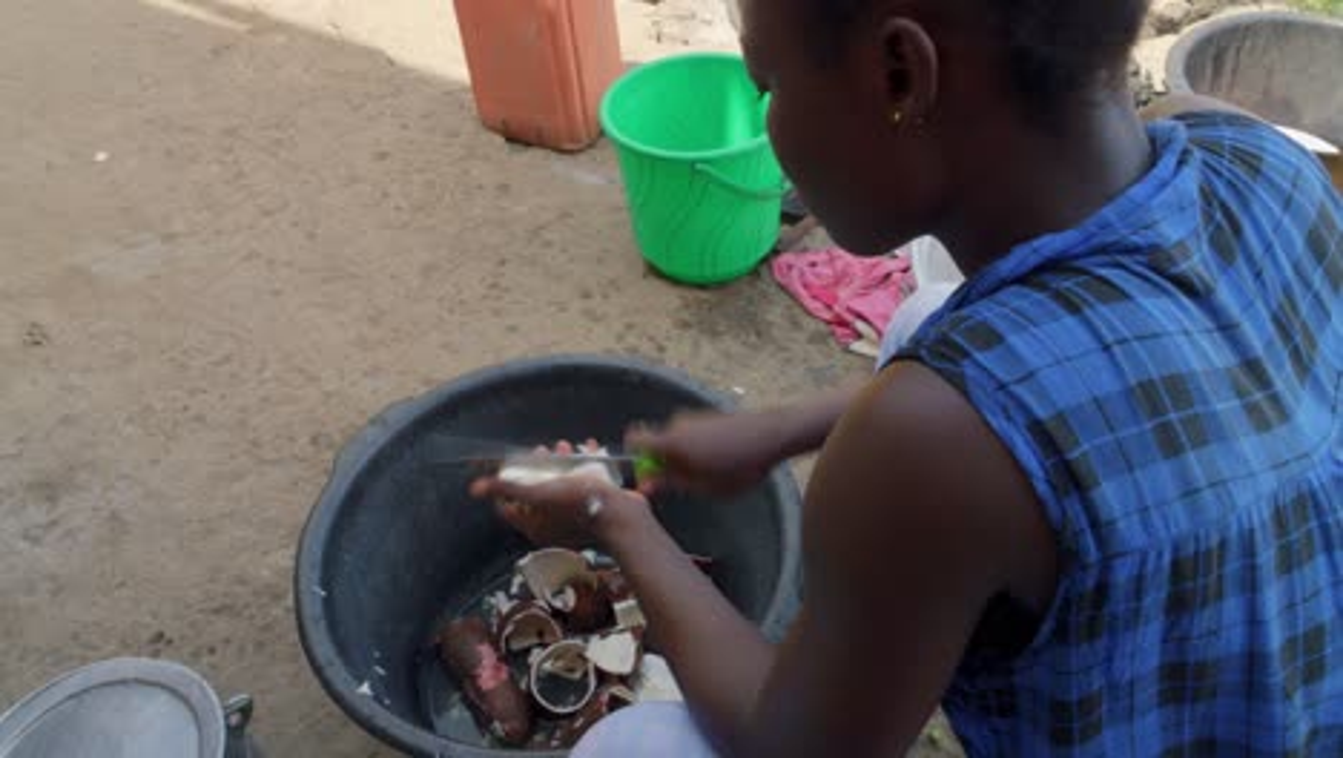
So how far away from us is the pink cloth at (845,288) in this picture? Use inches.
95.6 inches
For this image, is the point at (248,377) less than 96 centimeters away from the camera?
no
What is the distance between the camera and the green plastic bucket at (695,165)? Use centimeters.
225.8 centimeters
